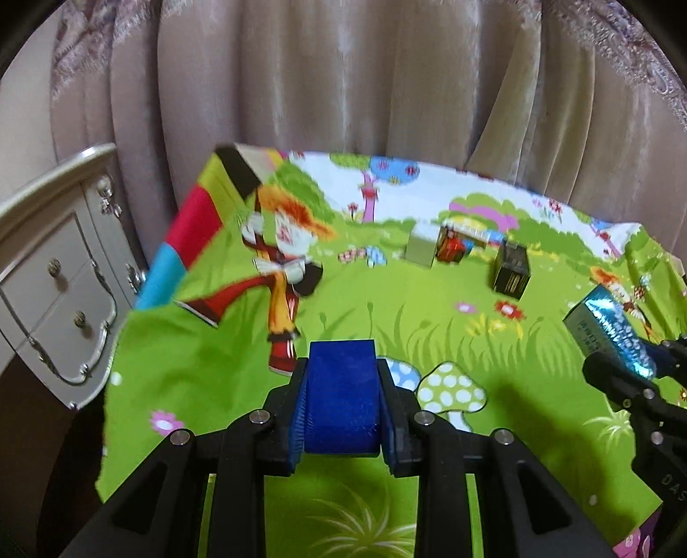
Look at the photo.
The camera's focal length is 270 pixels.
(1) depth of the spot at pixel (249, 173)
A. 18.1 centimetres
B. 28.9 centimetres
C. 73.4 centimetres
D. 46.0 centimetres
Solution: B.
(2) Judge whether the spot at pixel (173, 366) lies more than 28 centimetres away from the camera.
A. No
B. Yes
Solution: A.
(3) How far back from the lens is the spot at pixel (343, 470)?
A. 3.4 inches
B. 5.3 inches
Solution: B.
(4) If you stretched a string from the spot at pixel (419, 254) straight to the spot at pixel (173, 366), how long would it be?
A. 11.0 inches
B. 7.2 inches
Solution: A.
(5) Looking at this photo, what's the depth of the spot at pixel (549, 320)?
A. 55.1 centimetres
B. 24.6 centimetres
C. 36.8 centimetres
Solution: B.
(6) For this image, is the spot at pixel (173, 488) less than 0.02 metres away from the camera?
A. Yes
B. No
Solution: B.
